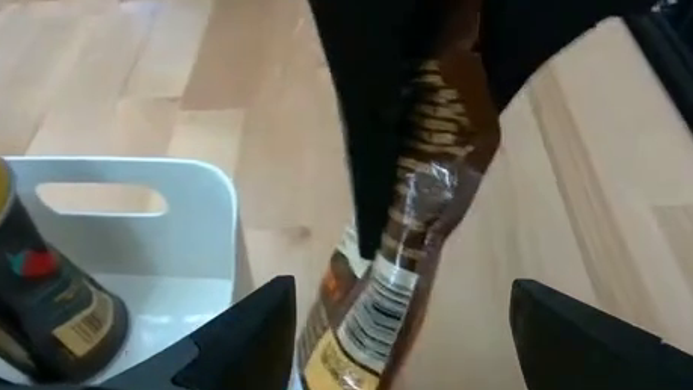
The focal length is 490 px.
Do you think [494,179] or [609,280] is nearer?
[609,280]

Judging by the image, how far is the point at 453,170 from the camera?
10.1 cm

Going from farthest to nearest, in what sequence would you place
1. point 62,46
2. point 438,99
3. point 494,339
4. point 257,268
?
point 62,46 → point 257,268 → point 494,339 → point 438,99

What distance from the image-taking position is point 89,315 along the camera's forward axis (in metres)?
0.196

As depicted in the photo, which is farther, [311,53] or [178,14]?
[178,14]

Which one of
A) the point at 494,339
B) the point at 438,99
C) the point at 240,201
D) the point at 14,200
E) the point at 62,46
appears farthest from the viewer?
the point at 62,46

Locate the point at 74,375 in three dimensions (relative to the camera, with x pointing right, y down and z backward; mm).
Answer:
(-116, 77, -204)

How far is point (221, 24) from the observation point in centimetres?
39.9

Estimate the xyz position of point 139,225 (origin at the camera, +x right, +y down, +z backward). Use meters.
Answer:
(-0.092, 0.014, -0.217)

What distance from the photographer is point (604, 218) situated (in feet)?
0.865

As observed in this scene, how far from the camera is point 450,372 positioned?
0.704ft

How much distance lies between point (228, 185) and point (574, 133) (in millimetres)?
227

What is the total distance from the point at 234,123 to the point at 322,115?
0.190 ft

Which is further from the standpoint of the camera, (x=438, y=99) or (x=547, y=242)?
(x=547, y=242)

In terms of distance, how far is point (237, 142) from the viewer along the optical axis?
0.313 meters

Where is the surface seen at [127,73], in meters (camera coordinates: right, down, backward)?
(-0.162, -0.090, -0.365)

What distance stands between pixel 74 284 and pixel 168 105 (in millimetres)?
182

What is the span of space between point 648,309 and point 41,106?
0.395m

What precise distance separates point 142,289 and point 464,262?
0.163 m

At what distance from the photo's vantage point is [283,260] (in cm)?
25.5

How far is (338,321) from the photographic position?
0.118 meters

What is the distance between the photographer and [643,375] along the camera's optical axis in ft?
0.204

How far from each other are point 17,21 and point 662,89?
505 millimetres
